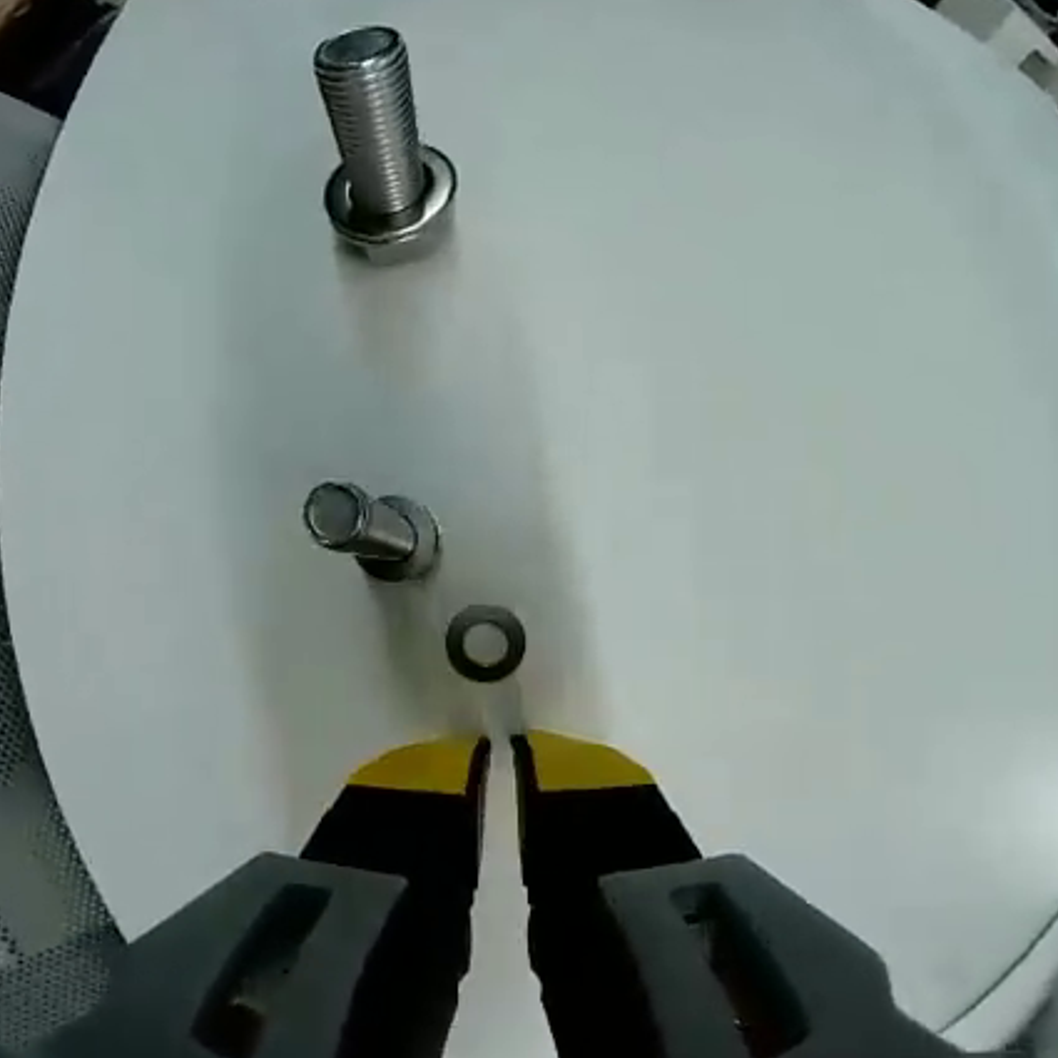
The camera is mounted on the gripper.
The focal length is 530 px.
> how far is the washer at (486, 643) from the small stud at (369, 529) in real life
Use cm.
Approximately 6 cm.
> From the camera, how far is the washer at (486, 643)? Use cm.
12 cm, roughly.
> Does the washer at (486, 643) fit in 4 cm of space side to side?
Yep.
